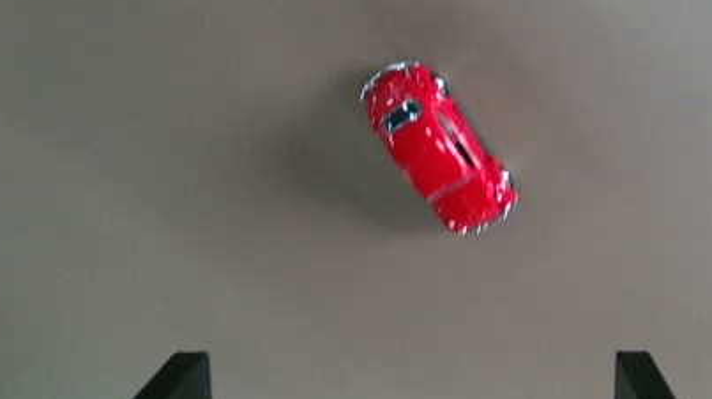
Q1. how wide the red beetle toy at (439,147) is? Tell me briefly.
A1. Best guess: 4.3 cm.

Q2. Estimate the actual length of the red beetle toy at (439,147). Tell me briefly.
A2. I'd say 10.2 cm.

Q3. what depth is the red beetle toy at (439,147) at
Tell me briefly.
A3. Approximately 35.8 cm.

